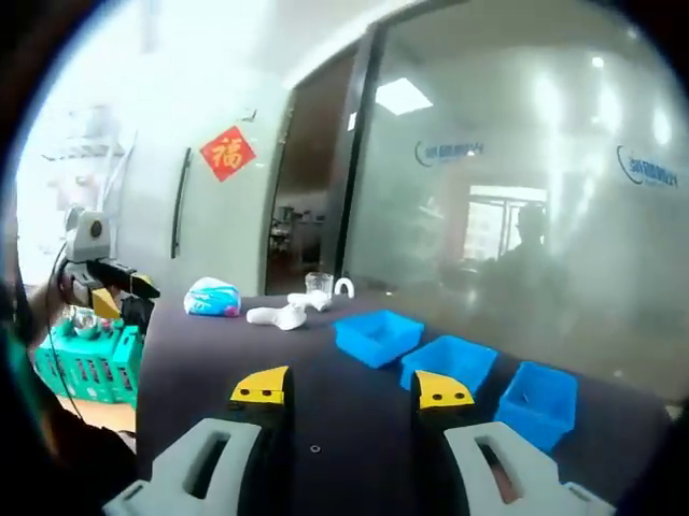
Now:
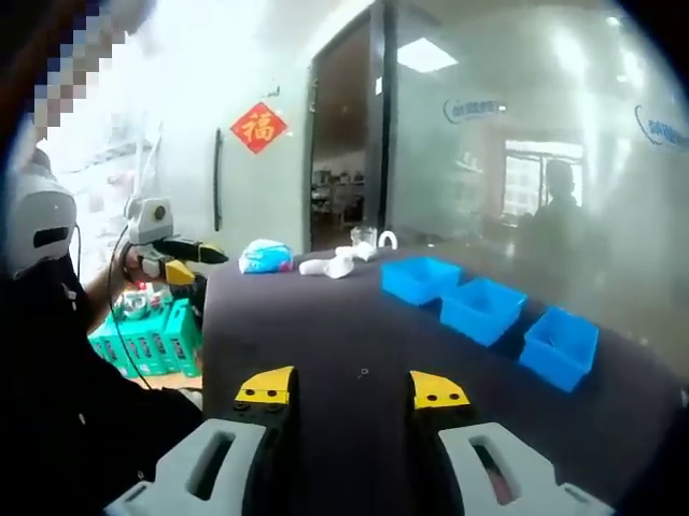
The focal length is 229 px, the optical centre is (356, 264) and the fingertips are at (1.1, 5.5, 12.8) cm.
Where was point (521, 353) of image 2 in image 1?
[494, 415]
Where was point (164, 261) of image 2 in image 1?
[91, 288]
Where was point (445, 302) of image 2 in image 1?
[406, 365]
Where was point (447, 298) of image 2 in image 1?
[408, 360]
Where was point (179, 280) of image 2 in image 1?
[104, 313]
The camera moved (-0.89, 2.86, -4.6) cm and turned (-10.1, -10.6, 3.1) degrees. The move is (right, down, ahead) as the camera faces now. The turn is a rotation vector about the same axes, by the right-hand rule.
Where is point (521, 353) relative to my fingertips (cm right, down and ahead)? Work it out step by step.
Match in image 1: (494, 415)
Lens distortion: large, but it has little effect on this depth
With the camera's turn undone = (494, 415) rotated by (10.1, 10.6, -3.1) degrees = (549, 370)
Parallax in x = 549 - 521 = 28 px
Pixels from centre = 549 - 356 = 193 px
Depth = (focal length * move right - pixels from centre * move ahead) / parallax = (229 * (-0.89) - 193 * (-4.6)) / 28 = (-203.81 - (-887.8)) / 28 = 683.99 / 28 = 24.4 cm
Right of the camera ≈ 23.5 cm
Down from the camera ≈ 12.7 cm
From the fingertips = (right, down, depth) - fingertips = (23.5, 12.7, 24.4) - (1.1, 5.5, 12.8) = (22.4, 7.2, 11.6) cm
Between the fingers? no
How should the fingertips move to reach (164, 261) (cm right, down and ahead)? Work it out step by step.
Match in image 1: (91, 288)
Lens distortion: too large to triangulate
Estimated depth ≈ 20.9 cm
Right of the camera ≈ -24.0 cm
Down from the camera ≈ -0.3 cm
From the fingertips = (right, down, depth) - fingertips = (-24.0, -0.3, 20.9) - (1.1, 5.5, 12.8) = (-25.1, -5.8, 8.1) cm
Between the fingers? no
